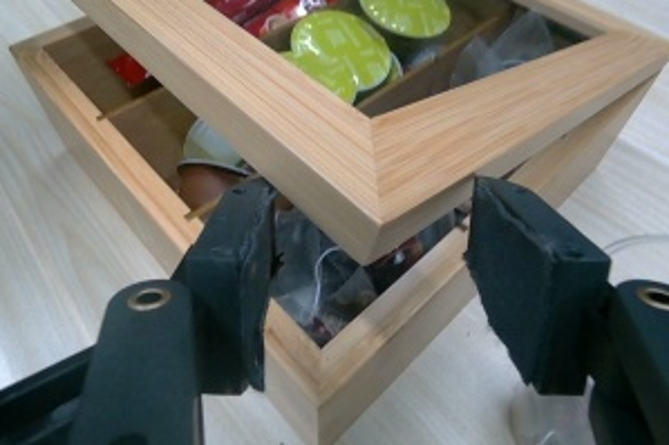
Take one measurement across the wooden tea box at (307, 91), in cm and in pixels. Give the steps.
Real span ≈ 28.4 cm
Edges: (39, 91), (645, 91)
Span in pixels = 645 - 39 = 606 px
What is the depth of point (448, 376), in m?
0.21
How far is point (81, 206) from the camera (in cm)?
26.9
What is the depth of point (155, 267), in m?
0.25
